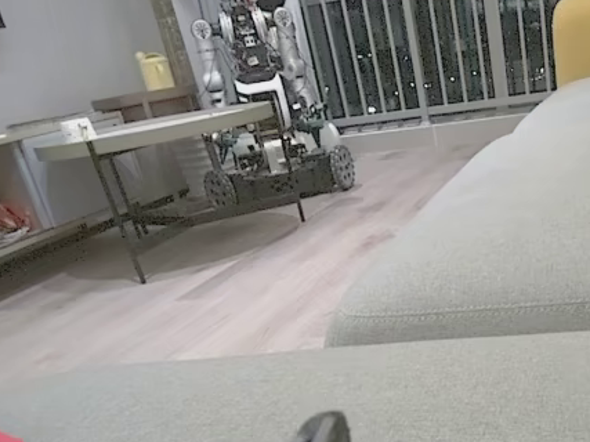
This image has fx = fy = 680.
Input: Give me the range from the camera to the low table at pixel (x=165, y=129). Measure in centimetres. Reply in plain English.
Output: The z-distance from the camera to the low table at pixel (x=165, y=129) is 251.1 centimetres.
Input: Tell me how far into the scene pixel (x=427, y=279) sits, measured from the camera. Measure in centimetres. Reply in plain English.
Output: The camera sees pixel (x=427, y=279) at a depth of 73.7 centimetres.
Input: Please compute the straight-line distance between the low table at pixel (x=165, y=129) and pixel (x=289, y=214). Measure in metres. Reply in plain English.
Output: From the low table at pixel (x=165, y=129) to pixel (x=289, y=214) it is 0.748 metres.
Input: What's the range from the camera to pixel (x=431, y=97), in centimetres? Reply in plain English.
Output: In this image, the depth of pixel (x=431, y=97) is roughly 435.9 centimetres.
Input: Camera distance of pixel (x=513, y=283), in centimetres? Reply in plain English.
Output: Looking through the camera, pixel (x=513, y=283) is about 67.6 centimetres away.
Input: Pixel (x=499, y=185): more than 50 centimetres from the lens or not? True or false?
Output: True
